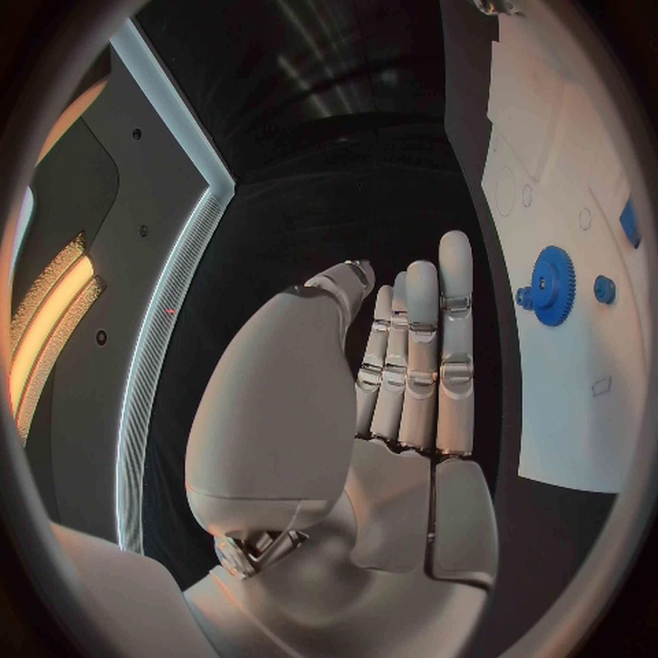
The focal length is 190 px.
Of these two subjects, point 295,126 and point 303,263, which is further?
point 295,126

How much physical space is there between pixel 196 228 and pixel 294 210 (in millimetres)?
895

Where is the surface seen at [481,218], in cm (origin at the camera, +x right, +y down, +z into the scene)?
(30.4, -18.1, 27.5)

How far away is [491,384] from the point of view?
42.8 centimetres

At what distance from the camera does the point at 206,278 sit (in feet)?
3.510

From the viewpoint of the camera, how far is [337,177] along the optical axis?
91.4 centimetres

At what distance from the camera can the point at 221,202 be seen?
4.264 ft

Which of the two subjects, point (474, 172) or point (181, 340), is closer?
point (474, 172)

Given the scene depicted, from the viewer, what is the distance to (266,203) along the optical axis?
1.072m

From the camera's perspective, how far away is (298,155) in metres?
1.151

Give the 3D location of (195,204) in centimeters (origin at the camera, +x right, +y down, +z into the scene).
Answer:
(-112.6, -82.6, 114.7)

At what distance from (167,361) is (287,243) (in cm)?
109.1

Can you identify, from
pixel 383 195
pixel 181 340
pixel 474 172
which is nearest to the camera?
pixel 474 172

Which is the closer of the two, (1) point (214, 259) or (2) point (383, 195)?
(2) point (383, 195)

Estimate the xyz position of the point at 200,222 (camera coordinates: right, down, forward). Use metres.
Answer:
(-1.055, -0.691, 1.174)

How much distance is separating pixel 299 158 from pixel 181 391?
1493 mm

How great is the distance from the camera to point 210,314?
945 millimetres

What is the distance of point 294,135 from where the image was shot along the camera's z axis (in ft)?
3.545

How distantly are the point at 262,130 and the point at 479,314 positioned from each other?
168.7 centimetres

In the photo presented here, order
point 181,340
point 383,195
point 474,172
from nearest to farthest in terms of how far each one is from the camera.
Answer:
point 474,172
point 383,195
point 181,340

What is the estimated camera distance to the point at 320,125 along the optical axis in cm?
100.8

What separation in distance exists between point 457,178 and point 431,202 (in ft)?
0.754

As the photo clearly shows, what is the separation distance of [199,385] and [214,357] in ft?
0.557
